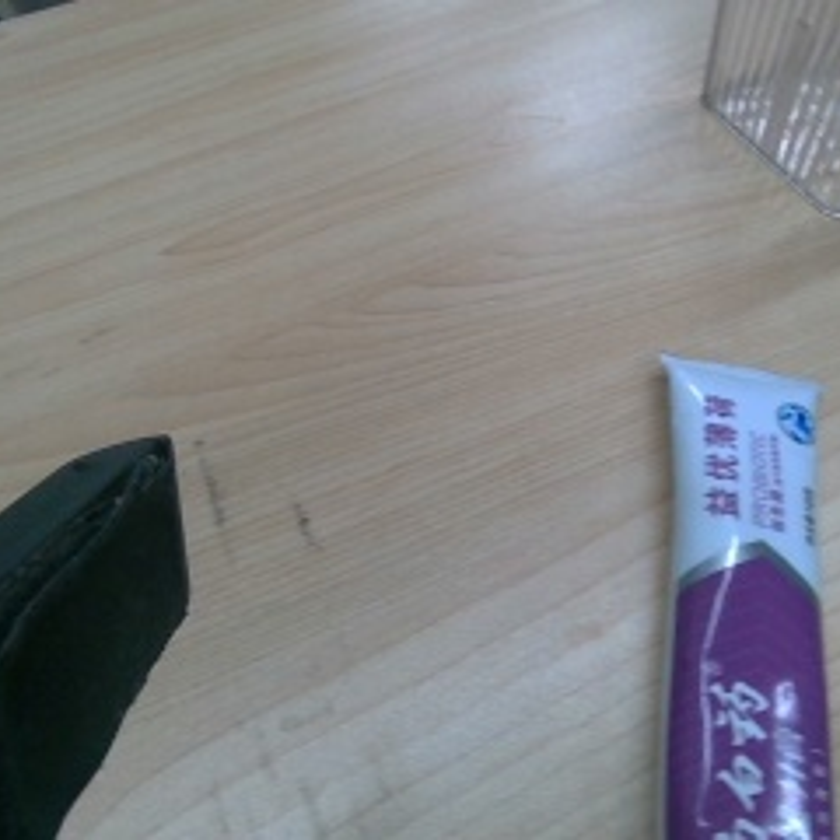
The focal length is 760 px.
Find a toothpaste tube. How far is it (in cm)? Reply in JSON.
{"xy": [747, 775], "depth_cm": 15.1}
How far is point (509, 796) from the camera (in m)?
0.169
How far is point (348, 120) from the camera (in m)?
0.299
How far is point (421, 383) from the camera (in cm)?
23.0
